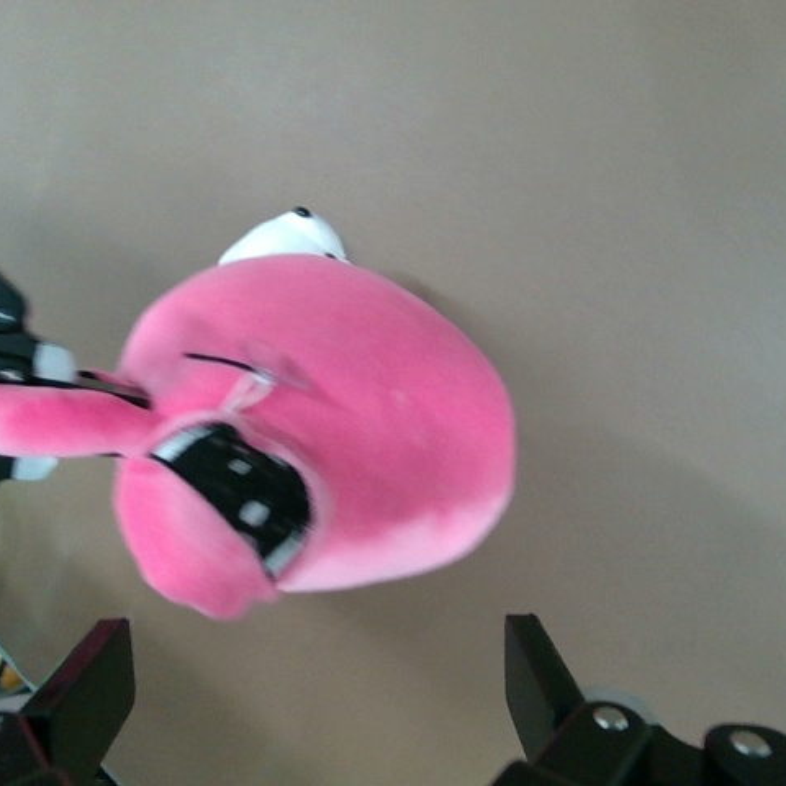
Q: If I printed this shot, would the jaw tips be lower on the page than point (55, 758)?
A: No.
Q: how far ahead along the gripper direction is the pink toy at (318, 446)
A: 5.2 centimeters.
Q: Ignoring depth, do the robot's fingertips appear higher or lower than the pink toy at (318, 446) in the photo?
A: Lower.
